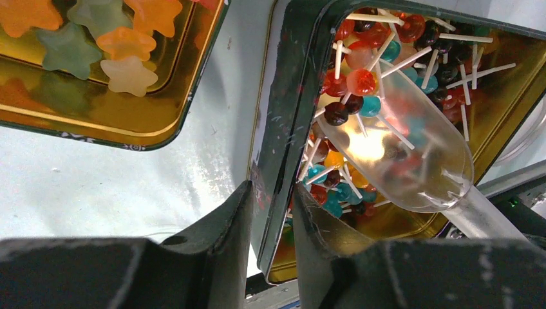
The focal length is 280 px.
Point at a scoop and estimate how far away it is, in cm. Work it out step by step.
Position in the image: (423, 178)
Edge pixels: (394, 203), (463, 140)
Size in the image = √((463 - 394)² + (203 - 140)²) = 93 px
True size ≈ 5.5 cm
Depth = focal length × true size / size in the image = 280 × 5.5 / 93 = 16.6 cm
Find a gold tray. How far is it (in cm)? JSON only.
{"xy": [105, 120], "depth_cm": 10.1}
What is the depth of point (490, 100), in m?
0.195
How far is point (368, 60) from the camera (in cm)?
15.1
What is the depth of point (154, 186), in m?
0.170
